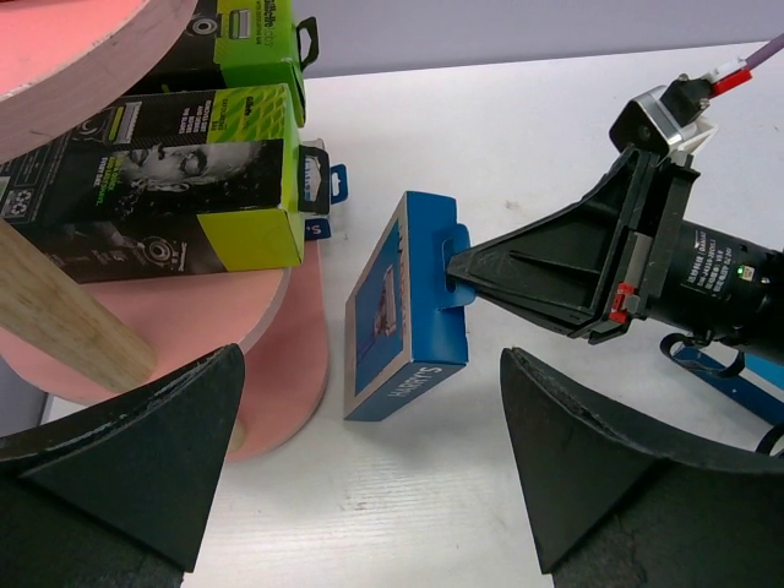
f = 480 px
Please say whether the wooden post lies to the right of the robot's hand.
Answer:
no
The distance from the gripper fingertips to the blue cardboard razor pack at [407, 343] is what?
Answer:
112 mm
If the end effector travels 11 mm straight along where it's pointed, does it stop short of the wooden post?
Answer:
yes
